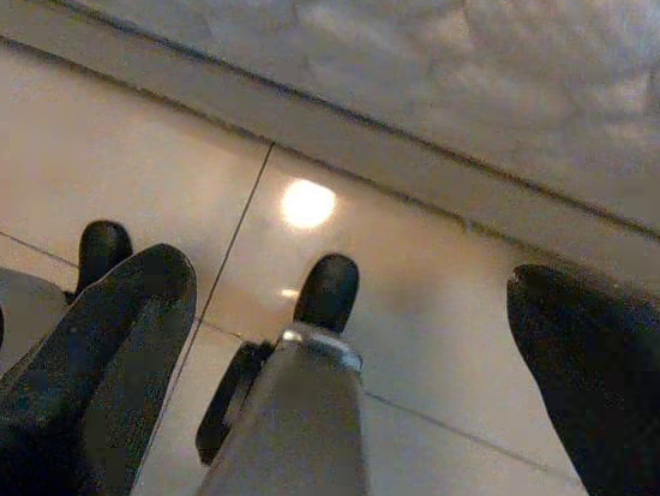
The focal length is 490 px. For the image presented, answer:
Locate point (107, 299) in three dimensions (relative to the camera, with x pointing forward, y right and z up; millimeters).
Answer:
(74, -34, -8)

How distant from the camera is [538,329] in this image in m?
0.093

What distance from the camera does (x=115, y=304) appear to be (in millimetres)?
73

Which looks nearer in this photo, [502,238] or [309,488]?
[309,488]

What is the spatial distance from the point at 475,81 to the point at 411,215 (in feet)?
1.397

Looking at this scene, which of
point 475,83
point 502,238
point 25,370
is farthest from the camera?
point 502,238

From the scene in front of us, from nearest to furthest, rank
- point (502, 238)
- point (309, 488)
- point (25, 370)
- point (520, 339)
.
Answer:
point (25, 370), point (520, 339), point (309, 488), point (502, 238)

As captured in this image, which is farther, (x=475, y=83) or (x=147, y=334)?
(x=475, y=83)

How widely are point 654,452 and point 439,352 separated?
1.947 ft

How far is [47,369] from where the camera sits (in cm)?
6.1

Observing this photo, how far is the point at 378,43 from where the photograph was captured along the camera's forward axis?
0.696 ft

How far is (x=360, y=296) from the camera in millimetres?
641

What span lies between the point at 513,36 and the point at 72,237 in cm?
63.2

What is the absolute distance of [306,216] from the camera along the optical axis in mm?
637

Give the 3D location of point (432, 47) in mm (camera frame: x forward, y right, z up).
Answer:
(198, 42, 82)

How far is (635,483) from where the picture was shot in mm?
69

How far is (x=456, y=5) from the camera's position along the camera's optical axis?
0.166m

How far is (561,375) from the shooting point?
86 mm

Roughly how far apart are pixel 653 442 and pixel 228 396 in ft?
0.799

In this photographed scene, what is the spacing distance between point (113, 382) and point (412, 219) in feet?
1.924

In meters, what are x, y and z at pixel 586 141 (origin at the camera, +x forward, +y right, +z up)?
(0.217, 0.114, 0.048)

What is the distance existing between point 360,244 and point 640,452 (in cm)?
57.0

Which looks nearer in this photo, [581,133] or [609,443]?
[609,443]
